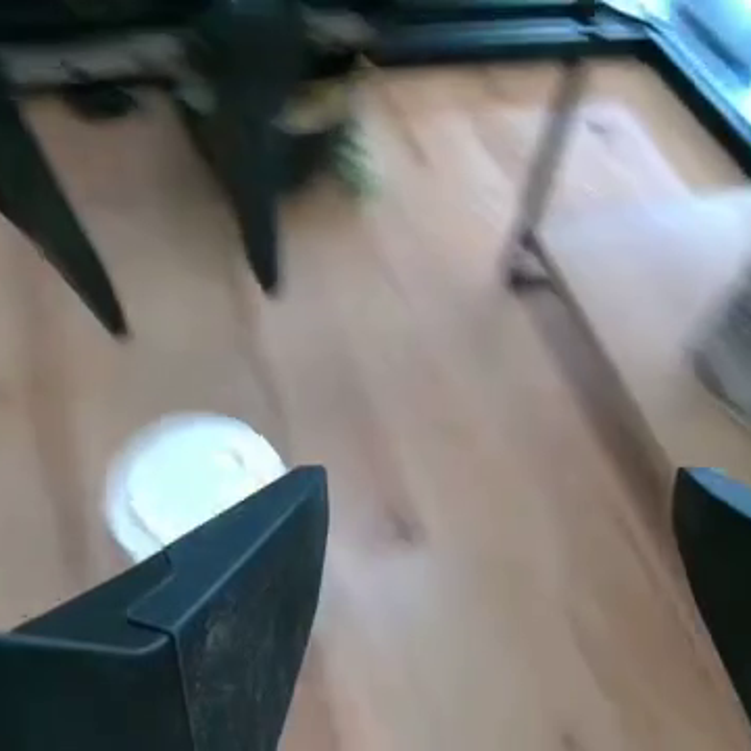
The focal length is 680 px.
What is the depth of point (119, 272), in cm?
34.4
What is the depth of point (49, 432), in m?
0.289
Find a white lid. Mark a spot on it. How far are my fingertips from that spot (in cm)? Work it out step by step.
Where the fingertips would meet: at (505, 491), depth ~ 10.9 cm
White lid: at (199, 459), depth ~ 18.0 cm
Forward = object depth - fingertip depth = 18.0 - 10.9 = 7.1 cm
Right of the fingertips ~ -7.5 cm
Down from the fingertips ~ 0.4 cm
Straight-line distance = sqrt(forward**2 + right**2 + down**2) = sqrt(7.1**2 + (-7.5)**2 + 0.4**2) = 10.3 cm
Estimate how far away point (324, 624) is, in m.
0.263
